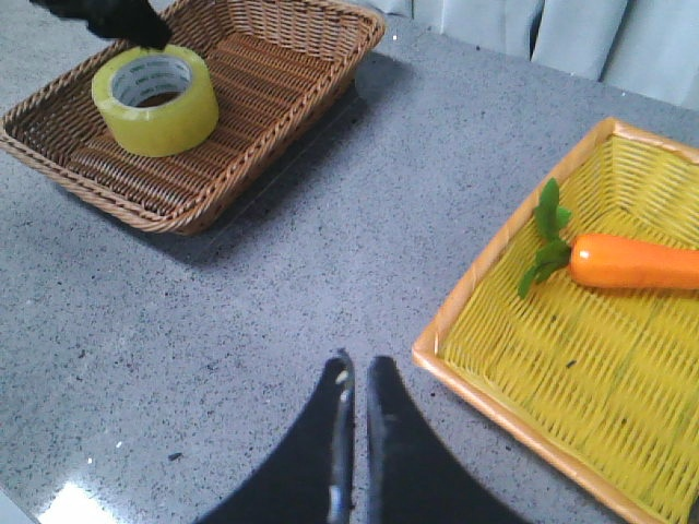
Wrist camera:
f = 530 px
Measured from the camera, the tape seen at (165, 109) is 49.5 centimeters away.
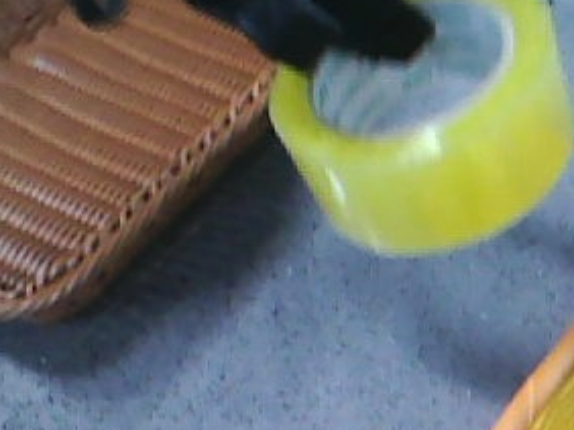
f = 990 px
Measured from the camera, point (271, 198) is 58.4 centimeters away.
